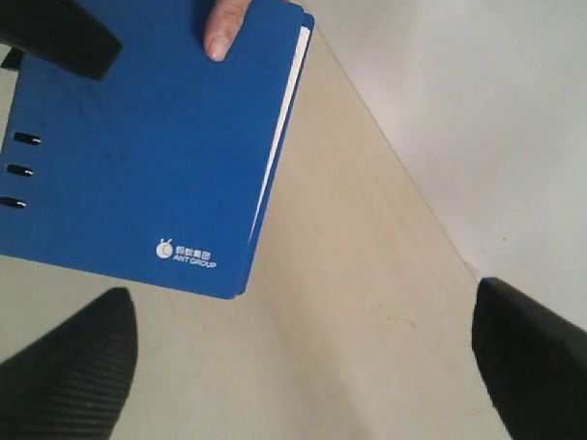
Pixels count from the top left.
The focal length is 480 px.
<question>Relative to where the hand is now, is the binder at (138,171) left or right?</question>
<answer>left</answer>
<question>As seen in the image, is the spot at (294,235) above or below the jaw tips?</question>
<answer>above</answer>
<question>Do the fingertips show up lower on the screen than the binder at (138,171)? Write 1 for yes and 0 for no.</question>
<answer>1</answer>
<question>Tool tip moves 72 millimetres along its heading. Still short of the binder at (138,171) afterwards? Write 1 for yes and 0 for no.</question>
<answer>1</answer>
